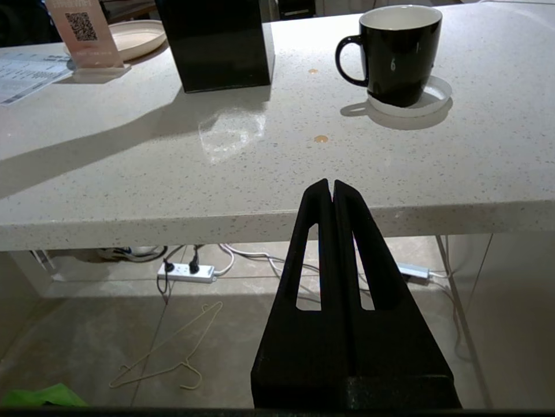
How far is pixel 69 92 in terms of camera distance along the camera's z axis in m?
0.590

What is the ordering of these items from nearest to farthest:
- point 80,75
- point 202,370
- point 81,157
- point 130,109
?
point 81,157, point 130,109, point 80,75, point 202,370

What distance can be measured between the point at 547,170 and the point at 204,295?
3.939ft

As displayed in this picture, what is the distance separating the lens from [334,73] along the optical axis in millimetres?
550

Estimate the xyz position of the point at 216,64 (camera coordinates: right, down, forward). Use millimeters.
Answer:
(-82, -196, 522)

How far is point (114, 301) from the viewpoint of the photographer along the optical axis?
55.25 inches

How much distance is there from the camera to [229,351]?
1.203 meters

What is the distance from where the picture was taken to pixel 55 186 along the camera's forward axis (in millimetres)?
394

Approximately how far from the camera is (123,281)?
1.460m

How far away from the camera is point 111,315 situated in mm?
1364

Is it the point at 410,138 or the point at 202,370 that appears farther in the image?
the point at 202,370

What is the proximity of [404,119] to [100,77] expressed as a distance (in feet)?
1.612

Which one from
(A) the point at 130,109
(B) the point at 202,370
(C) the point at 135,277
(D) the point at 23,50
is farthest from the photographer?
(C) the point at 135,277

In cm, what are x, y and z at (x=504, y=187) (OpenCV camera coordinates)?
(20.4, -1.9, 32.5)

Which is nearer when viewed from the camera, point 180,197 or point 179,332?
point 180,197

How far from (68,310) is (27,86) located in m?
1.036

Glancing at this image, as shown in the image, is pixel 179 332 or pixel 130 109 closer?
pixel 130 109

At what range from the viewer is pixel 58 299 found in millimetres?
1452

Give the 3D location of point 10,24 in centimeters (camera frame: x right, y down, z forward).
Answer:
(-65.1, -44.9, 96.1)

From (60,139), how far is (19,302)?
1173 millimetres

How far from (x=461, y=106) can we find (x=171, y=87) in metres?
0.404

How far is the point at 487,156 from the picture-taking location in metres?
0.359

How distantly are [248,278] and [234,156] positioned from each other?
3.340 ft
